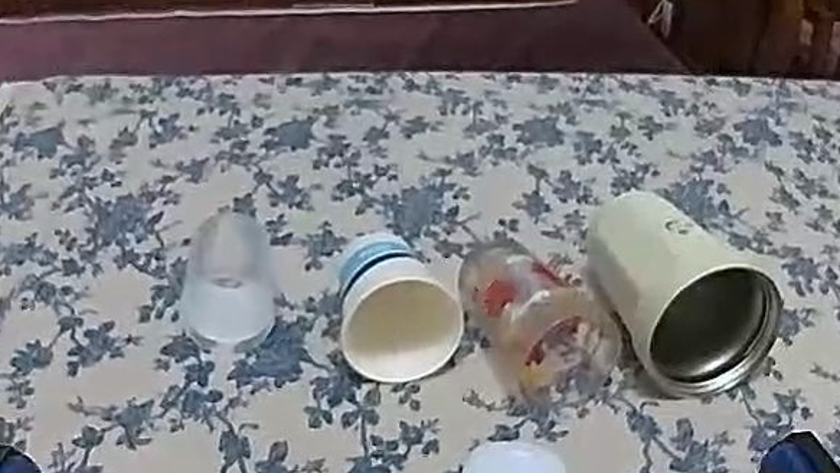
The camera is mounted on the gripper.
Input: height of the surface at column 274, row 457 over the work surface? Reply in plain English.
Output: It's 0.0 centimetres up.
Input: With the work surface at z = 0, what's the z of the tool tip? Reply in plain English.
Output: I'd estimate 25.8 centimetres.
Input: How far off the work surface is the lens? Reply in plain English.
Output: The camera is at 35.3 centimetres.
